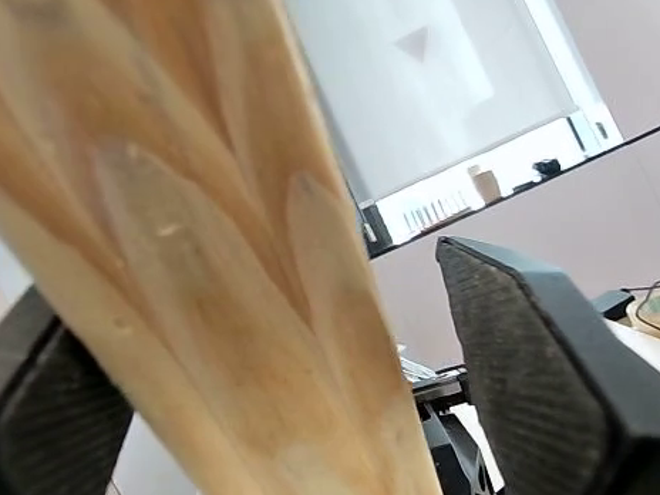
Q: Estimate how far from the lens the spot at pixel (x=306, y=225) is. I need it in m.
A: 0.064 metres
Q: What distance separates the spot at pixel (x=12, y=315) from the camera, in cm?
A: 6.3 centimetres
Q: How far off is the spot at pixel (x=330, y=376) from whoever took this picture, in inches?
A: 2.8 inches
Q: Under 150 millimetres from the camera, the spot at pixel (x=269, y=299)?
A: yes
